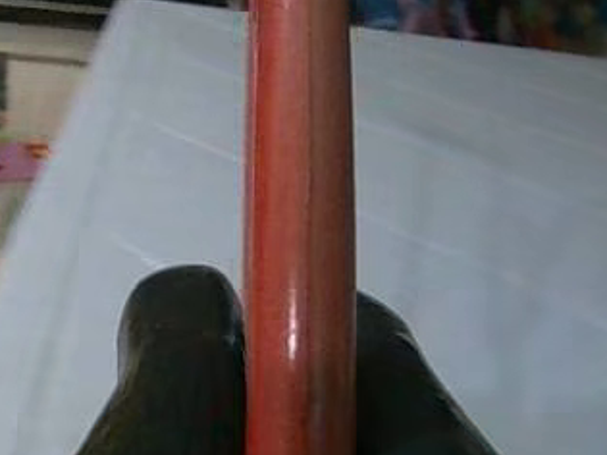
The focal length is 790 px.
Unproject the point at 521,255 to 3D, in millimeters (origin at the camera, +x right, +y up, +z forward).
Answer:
(111, -15, 421)

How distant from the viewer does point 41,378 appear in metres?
0.27

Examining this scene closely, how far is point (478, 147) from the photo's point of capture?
55.3 cm

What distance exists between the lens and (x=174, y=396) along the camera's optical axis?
6.6cm

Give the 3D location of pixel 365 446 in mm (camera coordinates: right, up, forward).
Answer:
(5, -18, 64)

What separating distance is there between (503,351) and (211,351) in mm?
285

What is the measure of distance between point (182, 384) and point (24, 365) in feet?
0.74

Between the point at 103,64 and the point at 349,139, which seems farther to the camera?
the point at 103,64

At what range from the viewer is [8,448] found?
23.5cm

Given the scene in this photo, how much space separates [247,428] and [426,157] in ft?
1.54

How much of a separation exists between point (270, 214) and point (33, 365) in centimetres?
23.0

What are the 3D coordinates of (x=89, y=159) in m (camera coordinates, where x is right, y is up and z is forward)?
(-0.121, 0.038, 0.431)

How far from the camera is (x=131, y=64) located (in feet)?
1.94

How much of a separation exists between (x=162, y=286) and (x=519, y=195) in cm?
42.9

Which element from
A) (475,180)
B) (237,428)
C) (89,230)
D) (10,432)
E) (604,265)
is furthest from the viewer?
(475,180)

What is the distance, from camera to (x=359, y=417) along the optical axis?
0.07 meters

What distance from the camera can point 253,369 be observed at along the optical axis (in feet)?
0.21

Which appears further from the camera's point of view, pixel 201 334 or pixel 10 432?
pixel 10 432

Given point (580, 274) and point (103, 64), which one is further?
point (103, 64)

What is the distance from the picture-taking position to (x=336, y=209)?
0.07 m

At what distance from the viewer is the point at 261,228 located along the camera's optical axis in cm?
6.8

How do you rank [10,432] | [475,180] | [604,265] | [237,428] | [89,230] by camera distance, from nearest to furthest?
[237,428] < [10,432] < [89,230] < [604,265] < [475,180]
